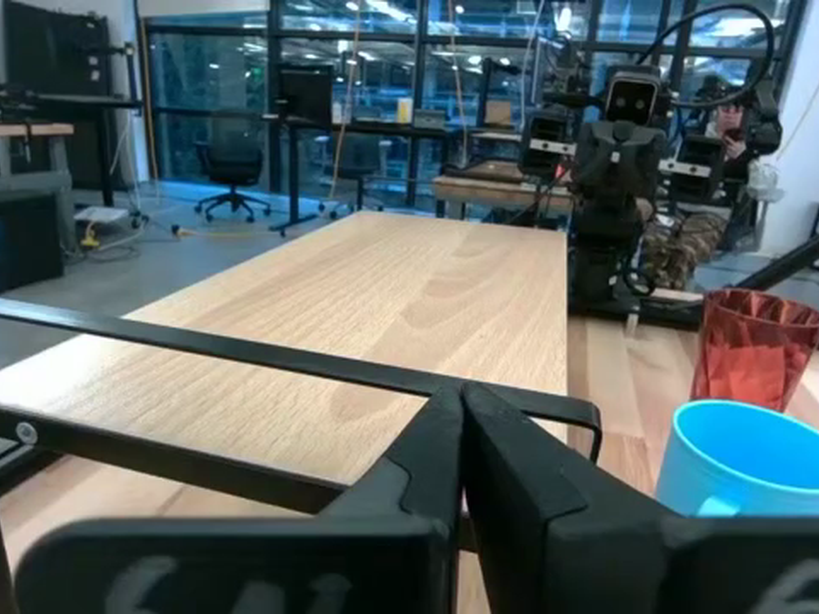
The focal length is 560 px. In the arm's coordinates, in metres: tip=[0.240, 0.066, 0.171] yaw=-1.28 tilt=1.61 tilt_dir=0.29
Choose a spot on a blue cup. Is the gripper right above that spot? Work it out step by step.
Blue cup: at (794, 466)
Spot straight below the gripper: (437, 582)
Offset right in the image ≈ 0.220 m
Offset up in the image ≈ 0.172 m
Image right, in the arm's axes = (cos(yaw), sin(yaw)) = (cos(-1.28), sin(-1.28)) = (0.287, -0.958)
Image up, in the arm's axes = (-sin(yaw), cos(yaw)) = (0.958, 0.287)
Move = offset right * image right + offset up * image up = 0.220 * (0.287, -0.958) + 0.172 * (0.958, 0.287) = (0.228, -0.161) m
Target = tip + move = (0.240, 0.066) + (0.228, -0.161) = (0.468, -0.095) m
Distance to move = sqrt(0.228^2 + (-0.161)^2) = 0.279 m
Lined up (within 0.02 m)? 0.279 >= 0.02, so no
